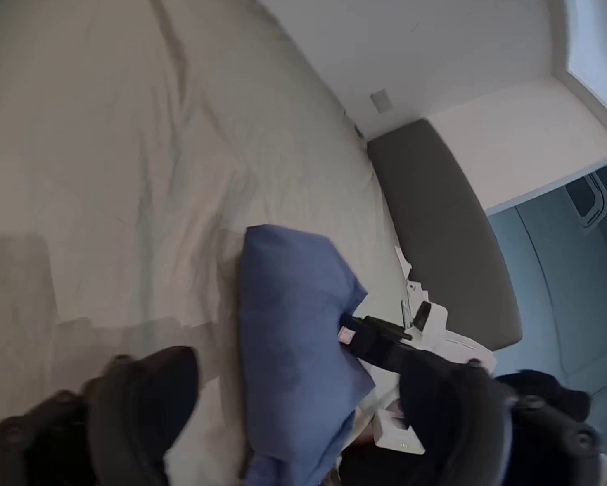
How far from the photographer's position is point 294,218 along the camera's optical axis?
0.958 ft

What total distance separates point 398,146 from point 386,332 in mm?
1473

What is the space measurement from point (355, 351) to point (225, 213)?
0.714 feet

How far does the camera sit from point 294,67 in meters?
0.64

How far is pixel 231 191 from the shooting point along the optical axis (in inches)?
8.09

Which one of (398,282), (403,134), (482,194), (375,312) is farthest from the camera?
(403,134)

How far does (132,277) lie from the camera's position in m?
0.11

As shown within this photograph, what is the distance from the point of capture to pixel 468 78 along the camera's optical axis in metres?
1.07

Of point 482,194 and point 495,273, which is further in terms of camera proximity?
point 482,194

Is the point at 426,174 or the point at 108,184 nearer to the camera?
the point at 108,184

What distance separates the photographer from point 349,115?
1403 millimetres

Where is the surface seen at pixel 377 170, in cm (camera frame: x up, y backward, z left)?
(46.9, -143.7, -48.0)

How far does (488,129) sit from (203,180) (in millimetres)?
1730

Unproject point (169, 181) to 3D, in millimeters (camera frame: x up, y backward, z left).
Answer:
(45, -149, 98)

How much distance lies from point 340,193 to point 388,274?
33.7 cm

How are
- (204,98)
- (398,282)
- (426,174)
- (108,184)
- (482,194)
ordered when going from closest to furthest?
(108,184) < (204,98) < (398,282) < (482,194) < (426,174)

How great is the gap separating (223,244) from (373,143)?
64.30 inches

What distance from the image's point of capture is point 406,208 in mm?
1232

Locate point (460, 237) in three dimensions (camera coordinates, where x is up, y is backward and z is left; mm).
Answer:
(29, -1007, -781)

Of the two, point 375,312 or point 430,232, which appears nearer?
point 375,312

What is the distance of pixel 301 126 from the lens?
0.45m

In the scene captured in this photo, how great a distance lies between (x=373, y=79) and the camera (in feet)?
3.83

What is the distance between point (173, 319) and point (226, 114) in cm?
22.6
